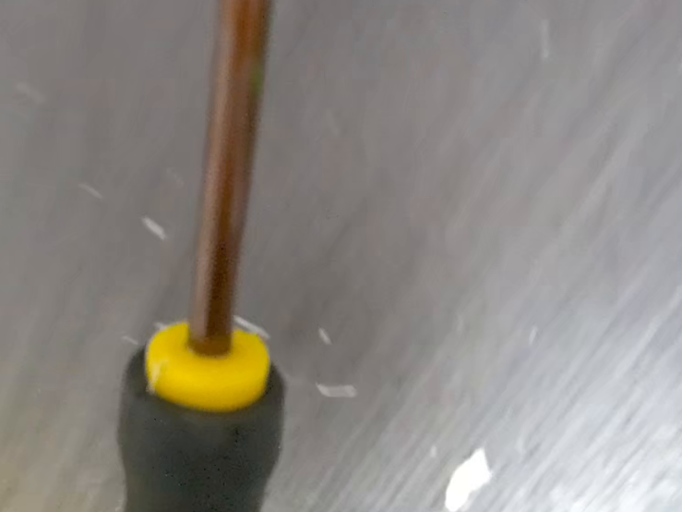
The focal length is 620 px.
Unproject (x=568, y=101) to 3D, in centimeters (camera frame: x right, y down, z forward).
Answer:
(3.8, -2.5, 12.0)

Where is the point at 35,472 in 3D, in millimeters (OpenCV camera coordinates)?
(-78, 52, 145)

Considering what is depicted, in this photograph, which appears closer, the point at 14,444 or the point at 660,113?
the point at 660,113

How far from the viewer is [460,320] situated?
127 millimetres

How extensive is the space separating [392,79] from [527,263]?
0.133ft

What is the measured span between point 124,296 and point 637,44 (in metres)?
0.11

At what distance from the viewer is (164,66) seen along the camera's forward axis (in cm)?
12.7

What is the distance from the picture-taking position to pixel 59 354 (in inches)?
5.48

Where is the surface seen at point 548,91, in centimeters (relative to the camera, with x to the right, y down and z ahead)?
(3.5, -2.7, 12.0)

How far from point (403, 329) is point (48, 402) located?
87 mm

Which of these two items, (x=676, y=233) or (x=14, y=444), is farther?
(x=14, y=444)

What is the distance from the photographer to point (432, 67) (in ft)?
0.40

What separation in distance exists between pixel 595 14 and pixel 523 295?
0.05 meters

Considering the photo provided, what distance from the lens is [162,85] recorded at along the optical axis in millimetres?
127

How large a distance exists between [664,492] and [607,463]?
10 mm

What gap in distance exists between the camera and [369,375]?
0.430 feet

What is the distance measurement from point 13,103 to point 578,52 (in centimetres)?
11.5

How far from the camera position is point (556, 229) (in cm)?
12.3

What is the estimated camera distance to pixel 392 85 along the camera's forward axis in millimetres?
123

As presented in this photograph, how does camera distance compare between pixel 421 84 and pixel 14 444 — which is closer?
pixel 421 84

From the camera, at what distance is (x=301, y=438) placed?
0.14 metres
